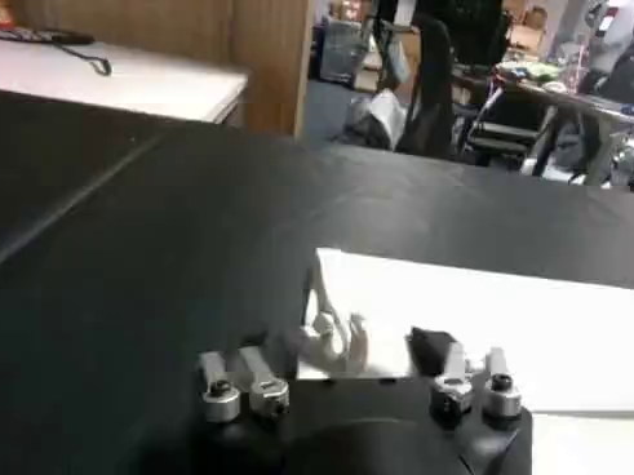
depth check: point (3, 185) vs point (151, 67), which is farther
Point (151, 67).
Which is the more faraway one, point (169, 435) or point (207, 297)?
Point (207, 297).
From the camera's point of view, is point (163, 252) more than 0.22 m away? True or false?
True.
Can you tell me whether point (174, 263) or point (116, 359) is closer to the camera?
Point (116, 359).
How far are point (169, 435) and point (116, 359) from each other?
Approx. 0.052 m.
